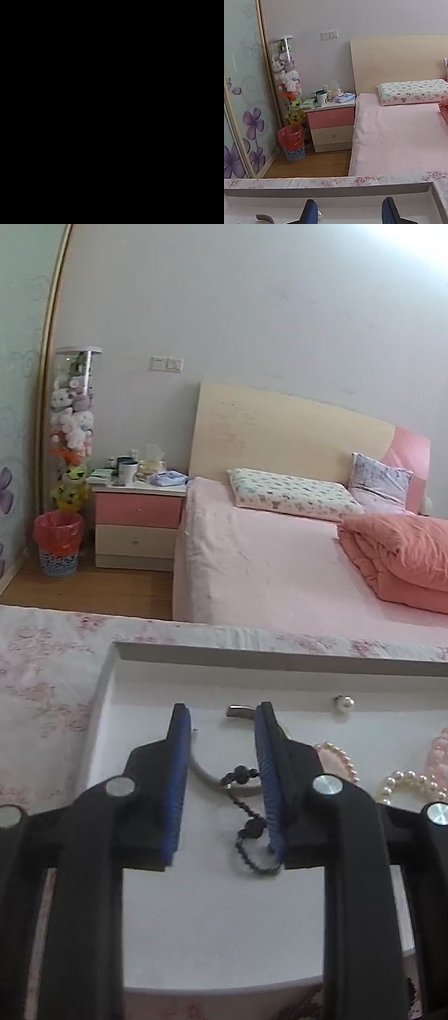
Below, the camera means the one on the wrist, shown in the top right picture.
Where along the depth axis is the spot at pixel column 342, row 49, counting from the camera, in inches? Estimated at 83.5 in.
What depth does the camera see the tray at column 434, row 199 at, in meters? Approximately 0.224 m.
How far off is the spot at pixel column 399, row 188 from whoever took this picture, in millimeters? About 251 mm from the camera.
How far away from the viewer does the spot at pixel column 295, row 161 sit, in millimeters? Around 1966 mm.
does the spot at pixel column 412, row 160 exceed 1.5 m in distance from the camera no
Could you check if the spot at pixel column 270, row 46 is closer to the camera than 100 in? yes
